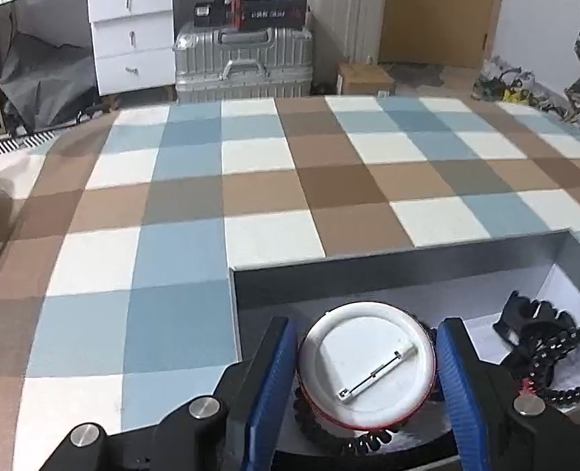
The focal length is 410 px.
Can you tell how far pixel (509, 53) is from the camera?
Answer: About 1.95 metres.
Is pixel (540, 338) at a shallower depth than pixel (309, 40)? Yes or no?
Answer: Yes.
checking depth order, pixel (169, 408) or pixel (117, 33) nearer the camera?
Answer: Pixel (169, 408).
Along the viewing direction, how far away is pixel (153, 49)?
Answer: About 1.45 metres.
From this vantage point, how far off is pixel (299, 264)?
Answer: About 0.18 metres.
